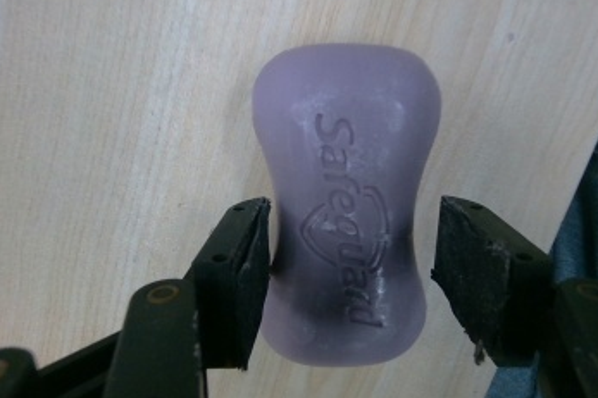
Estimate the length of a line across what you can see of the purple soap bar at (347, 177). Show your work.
Actual size ≈ 7.7 cm
Edges: (347, 45), (347, 364)
Apparent size = 364 - 45 = 319 px
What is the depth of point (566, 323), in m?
0.06
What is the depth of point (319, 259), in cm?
8.5
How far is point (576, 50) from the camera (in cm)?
12.1
